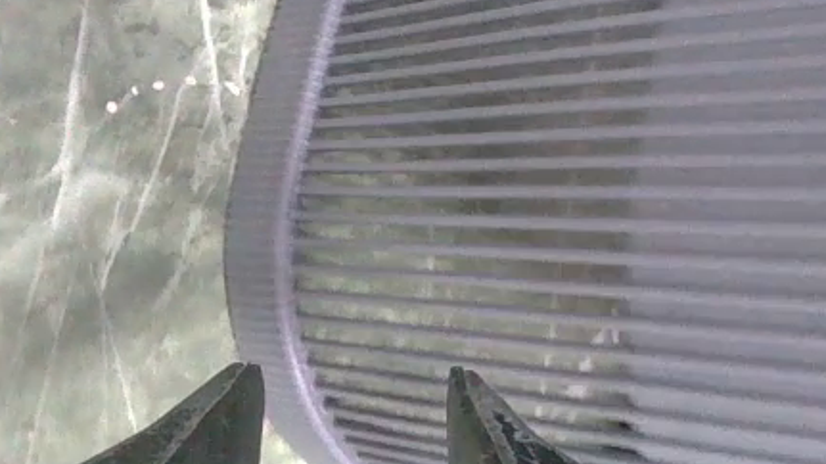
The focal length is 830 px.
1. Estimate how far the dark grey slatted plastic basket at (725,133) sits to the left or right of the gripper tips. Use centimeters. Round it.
Right by 6 centimeters
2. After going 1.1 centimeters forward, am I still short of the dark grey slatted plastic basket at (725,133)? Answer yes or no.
Yes
